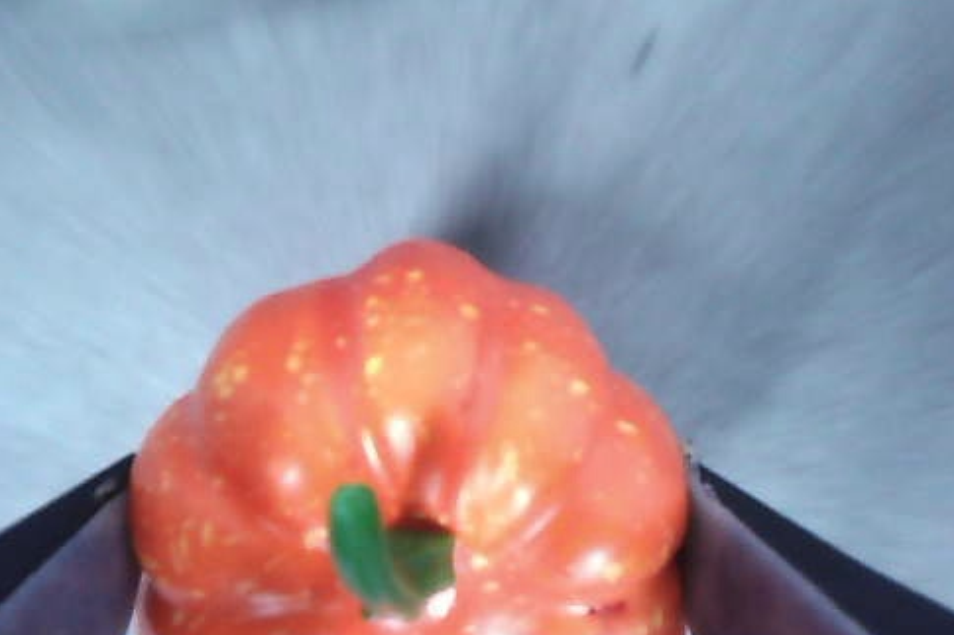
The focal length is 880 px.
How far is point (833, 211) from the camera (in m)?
0.195
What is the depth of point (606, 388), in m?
0.107
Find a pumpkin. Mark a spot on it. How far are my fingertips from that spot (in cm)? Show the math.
Where the fingertips would meet: at (408, 478), depth ~ 13.4 cm
Pumpkin: at (410, 547), depth ~ 9.0 cm
Ahead = object depth - fingertip depth = 9.0 - 13.4 = -4.4 cm
Right of the fingertips ~ 0.0 cm
Down from the fingertips ~ -0.1 cm
Straight-line distance = sqrt(ahead**2 + right**2 + down**2) = sqrt((-4.4)**2 + 0.0**2 + (-0.1)**2) = 4.4 cm
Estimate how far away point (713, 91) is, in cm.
19.3
